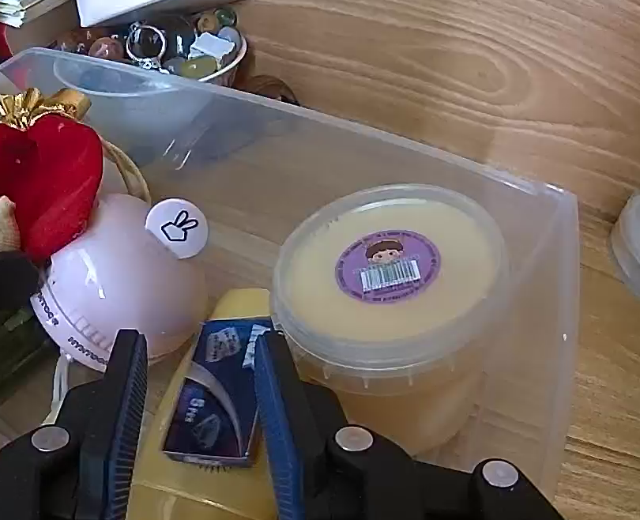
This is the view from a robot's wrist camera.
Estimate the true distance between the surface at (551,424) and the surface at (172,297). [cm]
The distance is about 11.5 cm.
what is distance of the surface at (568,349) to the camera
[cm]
About 11.4 cm.
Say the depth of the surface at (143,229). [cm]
I'd say 14.7 cm.
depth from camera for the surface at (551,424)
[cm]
The surface at (551,424) sits about 10.0 cm away.
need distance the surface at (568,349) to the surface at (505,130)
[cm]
19.1 cm
